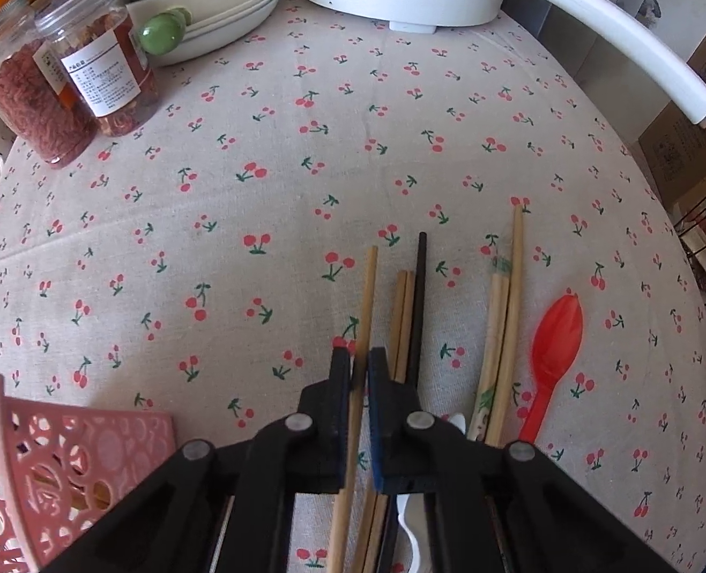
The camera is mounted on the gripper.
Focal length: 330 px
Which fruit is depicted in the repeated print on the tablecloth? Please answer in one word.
Cherries
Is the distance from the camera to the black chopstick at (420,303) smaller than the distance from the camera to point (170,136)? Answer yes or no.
Yes.
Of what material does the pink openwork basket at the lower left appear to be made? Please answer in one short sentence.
The pink basket appears to be made of plastic.
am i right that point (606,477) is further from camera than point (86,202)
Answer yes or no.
No.
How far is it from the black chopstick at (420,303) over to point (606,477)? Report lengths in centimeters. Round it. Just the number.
15
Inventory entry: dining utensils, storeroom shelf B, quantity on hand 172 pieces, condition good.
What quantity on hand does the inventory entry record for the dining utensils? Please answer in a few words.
172 pieces
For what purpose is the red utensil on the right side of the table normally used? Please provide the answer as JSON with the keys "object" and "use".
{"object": "spoon", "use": "scooping, stirring or eating food"}
